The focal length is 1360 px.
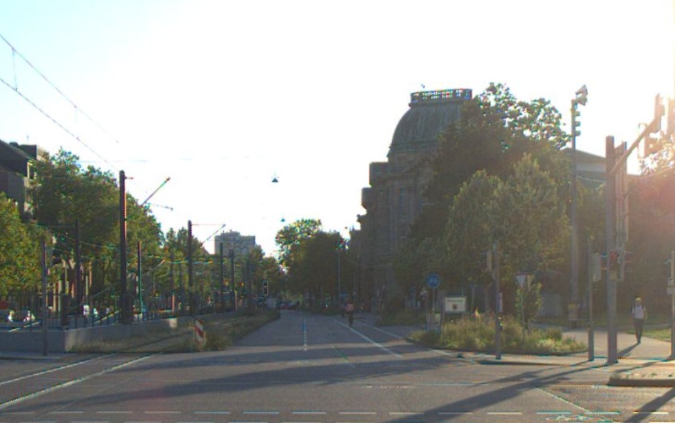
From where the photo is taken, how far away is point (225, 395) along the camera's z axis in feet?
77.0

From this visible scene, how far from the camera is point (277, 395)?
23352 millimetres

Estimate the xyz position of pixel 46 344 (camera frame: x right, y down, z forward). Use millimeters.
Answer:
(-8937, 3893, 41830)

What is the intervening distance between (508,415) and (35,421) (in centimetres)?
653

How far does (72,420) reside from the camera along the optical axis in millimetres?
18147

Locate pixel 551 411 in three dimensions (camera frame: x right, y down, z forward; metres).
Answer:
(3.12, 2.77, 19.70)

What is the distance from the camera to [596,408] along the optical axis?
20406mm

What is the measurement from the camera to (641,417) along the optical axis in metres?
18.6

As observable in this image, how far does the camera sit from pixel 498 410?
1987cm

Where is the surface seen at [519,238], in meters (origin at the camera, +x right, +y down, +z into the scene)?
(7.34, 1.07, 55.24)

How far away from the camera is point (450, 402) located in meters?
21.6

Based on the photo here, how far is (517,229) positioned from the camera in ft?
181

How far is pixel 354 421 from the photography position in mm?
18284
